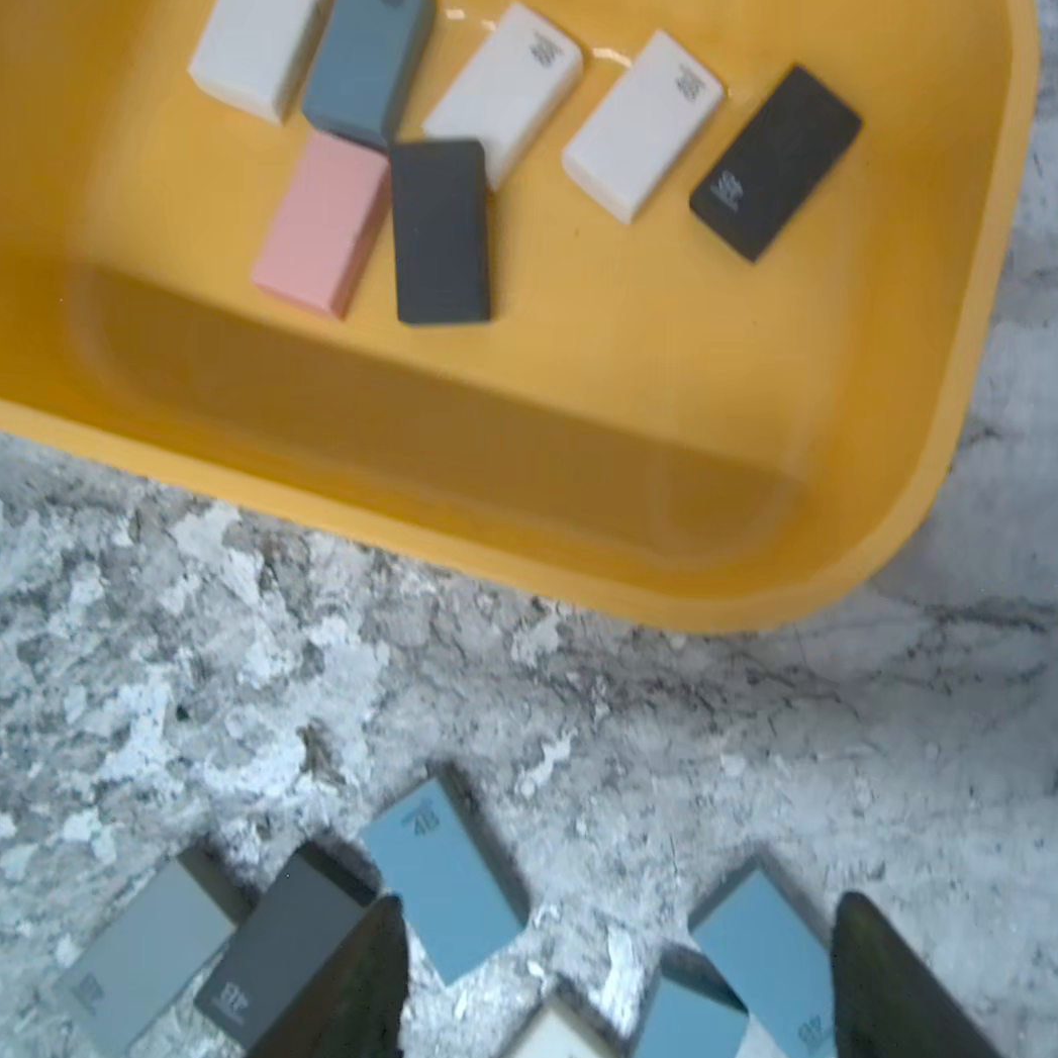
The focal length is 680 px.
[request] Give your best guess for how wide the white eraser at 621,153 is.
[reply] Just about 1.0 inches.
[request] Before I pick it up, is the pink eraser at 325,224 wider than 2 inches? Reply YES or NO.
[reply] NO
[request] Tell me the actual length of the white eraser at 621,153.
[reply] 1.8 inches.
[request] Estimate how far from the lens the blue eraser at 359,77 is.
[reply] About 7.7 inches.
